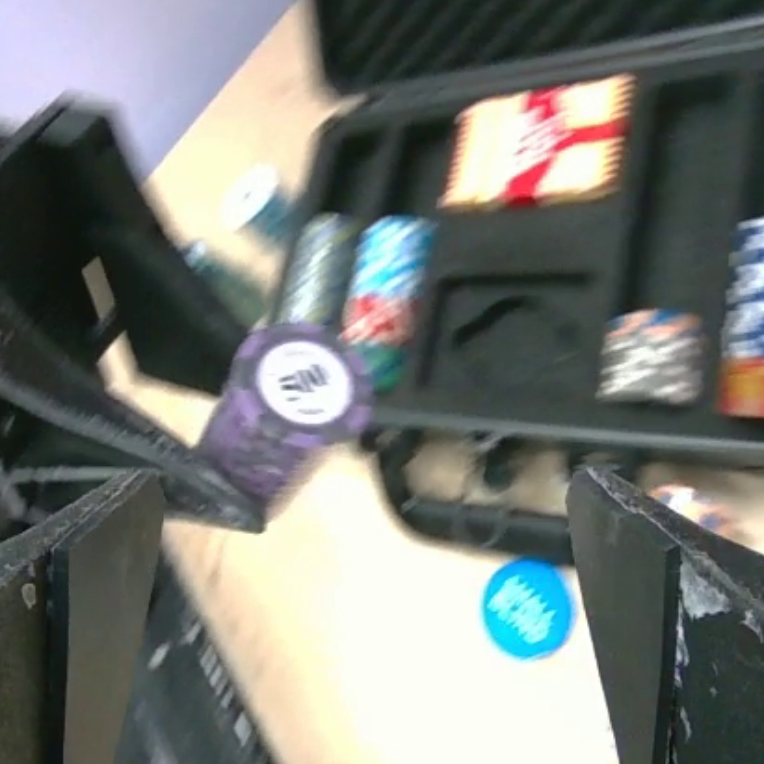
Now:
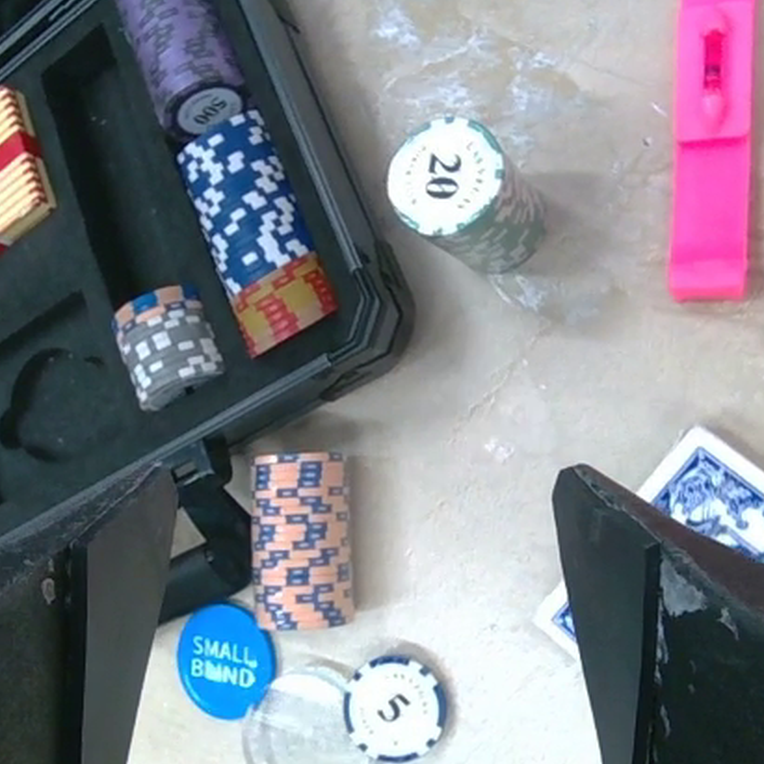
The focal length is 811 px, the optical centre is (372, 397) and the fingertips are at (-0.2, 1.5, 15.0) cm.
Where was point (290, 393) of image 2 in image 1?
[736, 455]
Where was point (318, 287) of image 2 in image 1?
out of view
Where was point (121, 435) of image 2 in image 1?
[561, 402]
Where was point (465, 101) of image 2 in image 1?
out of view
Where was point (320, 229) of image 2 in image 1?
out of view
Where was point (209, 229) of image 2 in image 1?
[740, 295]
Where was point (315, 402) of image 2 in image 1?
[734, 468]
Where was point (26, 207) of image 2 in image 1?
[586, 186]
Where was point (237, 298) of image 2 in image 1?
[737, 361]
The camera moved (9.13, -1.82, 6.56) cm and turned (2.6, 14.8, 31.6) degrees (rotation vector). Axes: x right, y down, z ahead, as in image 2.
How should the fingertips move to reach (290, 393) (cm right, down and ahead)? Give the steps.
In image 1: (736, 455)
Lens distortion: small
With the camera's turn undone = (736, 455) rotated by (-2.6, -14.8, -31.6) degrees = (503, 354)
Disparity in x = 503 − 290 = 213 px
Pixels from centre = 503 − 372 = 131 px
Depth = (focal length × move right − pixels from centre × move ahead) ÷ disparity = (811 × 9.13 − 131 × 6.56) ÷ 213 = (7404.43 − 859.36) ÷ 213 = 6545.07 ÷ 213 = 30.7 cm
Right of the camera = (x − centre x) × depth ÷ focal length = (290 − 372) × 30.7 ÷ 811 = -3.1 cm
Down from the camera = (y − centre y) × depth ÷ focal length = (393 − 397) × 30.7 ÷ 811 = -0.2 cm
From the fingertips = (right, down, depth) − fingertips = (-3.1, -0.2, 30.7) − (-0.2, 1.5, 15.0) = (-2.9, -1.7, 15.7) cm
Between the fingers? no
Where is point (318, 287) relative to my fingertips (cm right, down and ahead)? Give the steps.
In image 1: out of view, so can't triangulate
Estimated depth ≈ 29.3 cm
Right of the camera = (x − centre x) × depth ÷ focal length = (318 − 372) × 29.3 ÷ 811 = -2.0 cm
Down from the camera = (y − centre y) × depth ÷ focal length = (287 − 397) × 29.3 ÷ 811 = -4.0 cm
From the fingertips = (right, down, depth) − fingertips = (-2.0, -4.0, 29.3) − (-0.2, 1.5, 15.0) = (-1.8, -5.5, 14.3) cm
Between the fingers? no
